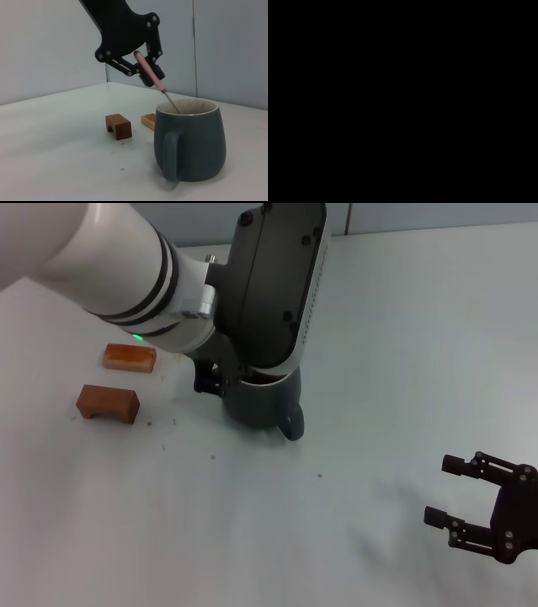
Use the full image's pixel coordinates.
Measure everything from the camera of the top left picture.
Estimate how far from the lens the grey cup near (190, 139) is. 35.0 cm
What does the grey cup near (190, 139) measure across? 8.7 cm
